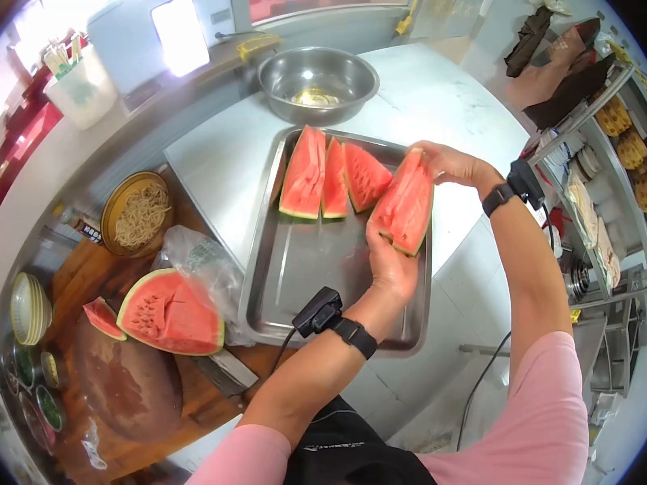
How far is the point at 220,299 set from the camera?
15.06 inches

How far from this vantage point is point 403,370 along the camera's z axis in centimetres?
112.3

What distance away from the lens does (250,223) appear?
43.2cm

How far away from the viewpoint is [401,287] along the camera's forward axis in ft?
0.99

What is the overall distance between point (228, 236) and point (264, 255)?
0.294 ft

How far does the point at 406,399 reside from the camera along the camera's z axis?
1070 millimetres

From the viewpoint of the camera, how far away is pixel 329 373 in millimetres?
240

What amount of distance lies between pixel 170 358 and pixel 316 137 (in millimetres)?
517

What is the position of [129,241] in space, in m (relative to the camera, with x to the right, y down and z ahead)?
(-0.431, -0.005, 0.429)

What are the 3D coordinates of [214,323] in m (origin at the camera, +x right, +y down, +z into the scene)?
(-0.186, 0.138, 0.383)

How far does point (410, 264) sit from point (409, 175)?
13.2 cm

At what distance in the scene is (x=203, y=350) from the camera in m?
0.38

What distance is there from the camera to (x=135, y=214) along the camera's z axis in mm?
419

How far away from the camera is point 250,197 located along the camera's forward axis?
1.462 feet

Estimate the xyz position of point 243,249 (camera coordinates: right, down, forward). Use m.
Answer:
(-0.137, 0.012, 0.414)
